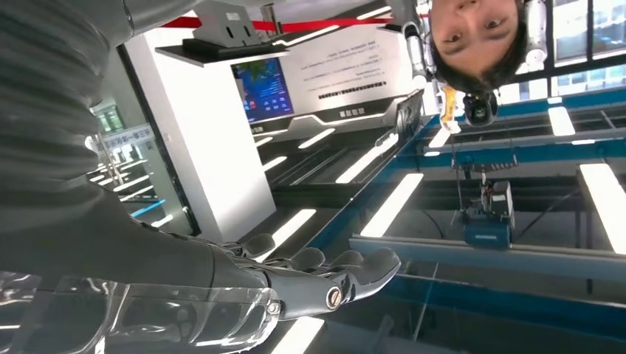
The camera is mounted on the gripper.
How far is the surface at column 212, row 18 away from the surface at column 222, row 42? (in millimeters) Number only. 90
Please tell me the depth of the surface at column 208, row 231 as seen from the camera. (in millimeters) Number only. 3140
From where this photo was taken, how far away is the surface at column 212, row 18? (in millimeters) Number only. 1180
